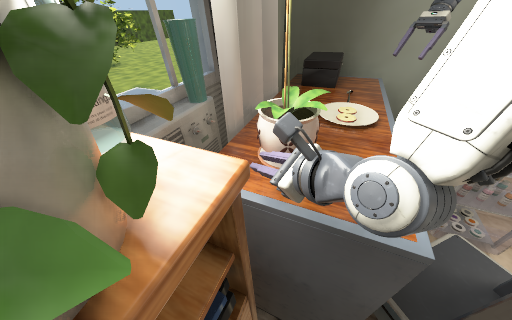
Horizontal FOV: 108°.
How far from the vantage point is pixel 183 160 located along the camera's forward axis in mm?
169

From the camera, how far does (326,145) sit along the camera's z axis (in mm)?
539

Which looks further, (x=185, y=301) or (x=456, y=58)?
(x=185, y=301)

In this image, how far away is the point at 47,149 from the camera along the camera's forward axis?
0.062 meters

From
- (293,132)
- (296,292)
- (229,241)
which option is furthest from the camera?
(296,292)

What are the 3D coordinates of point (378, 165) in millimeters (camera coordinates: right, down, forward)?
(99, 4, 152)

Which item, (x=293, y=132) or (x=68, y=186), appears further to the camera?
(x=293, y=132)

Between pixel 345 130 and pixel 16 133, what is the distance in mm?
659

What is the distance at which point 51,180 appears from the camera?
2.51 inches

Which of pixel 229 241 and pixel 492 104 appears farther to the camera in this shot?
pixel 229 241

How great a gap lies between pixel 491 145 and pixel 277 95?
2.730 feet

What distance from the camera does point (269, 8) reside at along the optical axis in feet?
2.316

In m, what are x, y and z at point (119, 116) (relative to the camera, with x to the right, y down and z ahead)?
(-0.063, -0.020, 0.086)

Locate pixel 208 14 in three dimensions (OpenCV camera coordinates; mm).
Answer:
(-167, -511, 658)

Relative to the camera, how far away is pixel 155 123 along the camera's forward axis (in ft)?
1.631

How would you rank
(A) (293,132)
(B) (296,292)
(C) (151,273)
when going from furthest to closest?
1. (B) (296,292)
2. (A) (293,132)
3. (C) (151,273)

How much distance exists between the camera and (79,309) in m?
0.083

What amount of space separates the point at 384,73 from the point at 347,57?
24.1 cm

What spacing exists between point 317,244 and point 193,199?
1.110 feet

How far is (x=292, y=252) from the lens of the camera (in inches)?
17.50

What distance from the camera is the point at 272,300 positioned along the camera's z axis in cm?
71.0

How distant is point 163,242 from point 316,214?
307mm

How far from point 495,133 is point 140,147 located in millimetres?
196
